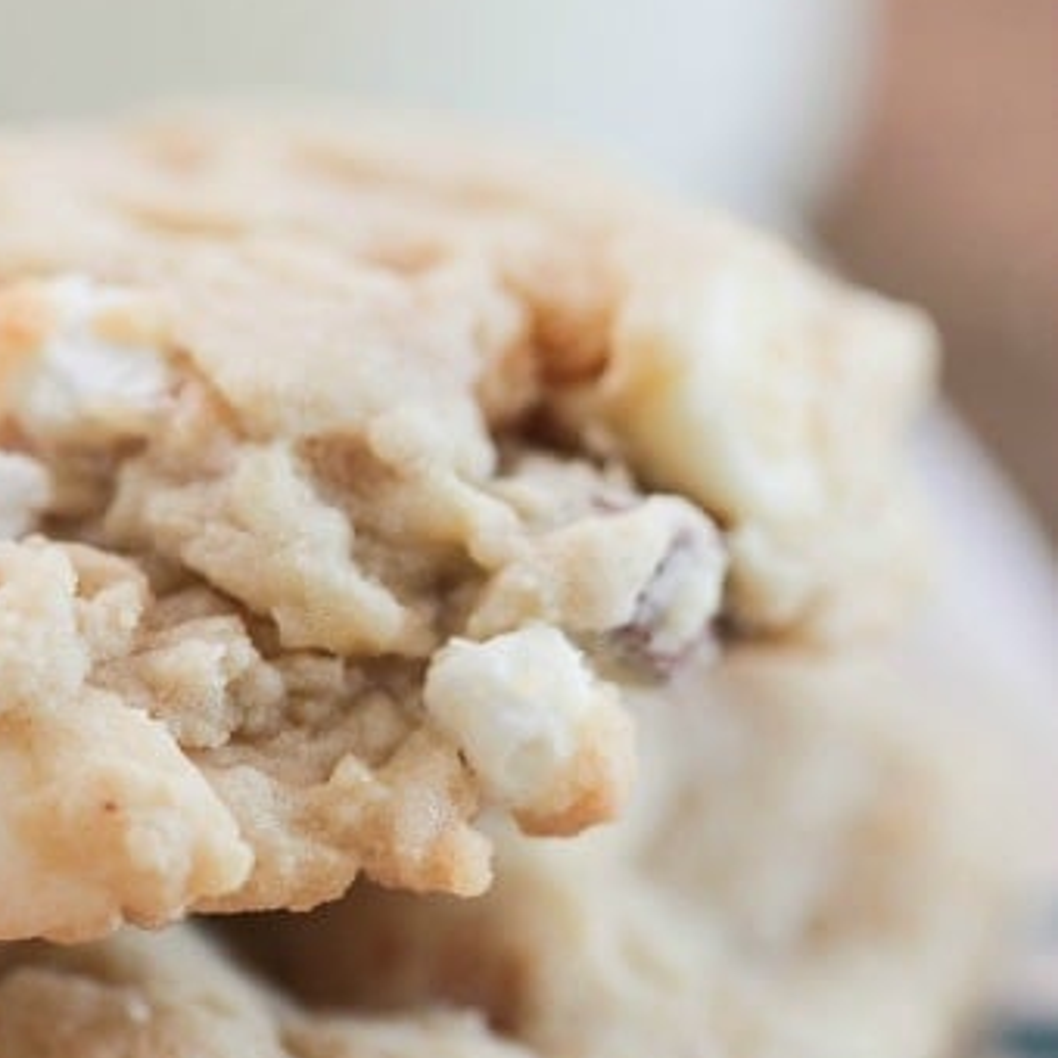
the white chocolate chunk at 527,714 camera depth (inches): 9
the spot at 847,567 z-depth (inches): 10
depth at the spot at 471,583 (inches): 9
